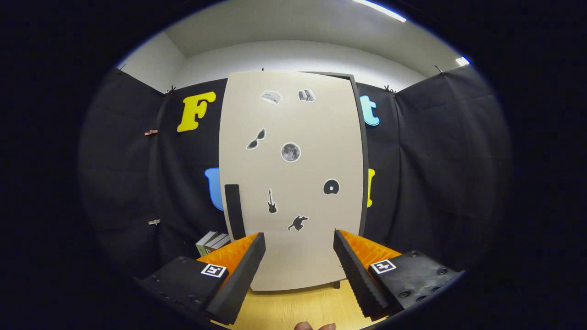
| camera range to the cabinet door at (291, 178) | 13.5 in |
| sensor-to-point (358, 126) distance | 14.1 in |
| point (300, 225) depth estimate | 13.8 in |
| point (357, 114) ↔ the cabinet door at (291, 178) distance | 10.3 in |
